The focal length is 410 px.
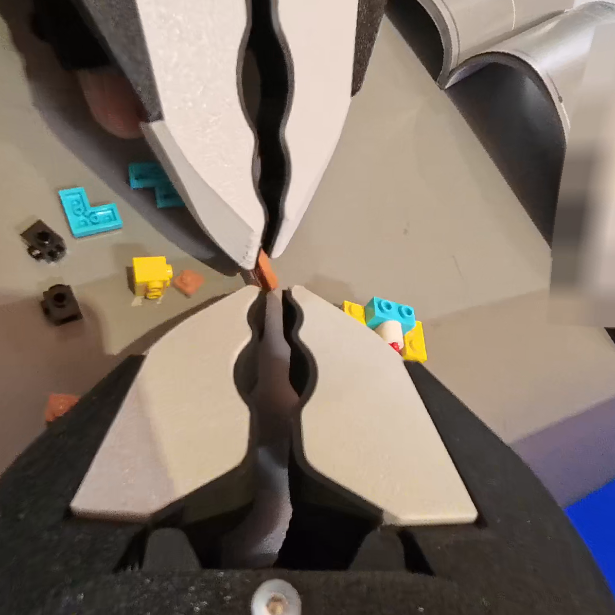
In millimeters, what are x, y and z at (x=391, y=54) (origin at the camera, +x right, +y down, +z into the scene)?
(42, -129, 220)

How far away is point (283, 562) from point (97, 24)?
0.507 feet

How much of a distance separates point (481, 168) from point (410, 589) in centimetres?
21.5

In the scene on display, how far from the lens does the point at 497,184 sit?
22.4 centimetres

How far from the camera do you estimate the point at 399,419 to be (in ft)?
0.269

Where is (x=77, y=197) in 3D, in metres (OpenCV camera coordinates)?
(-0.078, -0.037, 0.136)

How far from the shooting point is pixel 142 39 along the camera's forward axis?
0.090m

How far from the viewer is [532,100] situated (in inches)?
10.05

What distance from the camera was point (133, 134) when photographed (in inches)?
4.67

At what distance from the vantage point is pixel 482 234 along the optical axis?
8.25 inches

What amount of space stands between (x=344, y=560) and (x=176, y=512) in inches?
3.89

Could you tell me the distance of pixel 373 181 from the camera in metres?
0.192

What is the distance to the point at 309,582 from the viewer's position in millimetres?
52

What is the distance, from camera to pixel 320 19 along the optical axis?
11.3cm

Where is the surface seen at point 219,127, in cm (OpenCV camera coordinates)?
(-2.3, -4.6, 10.7)
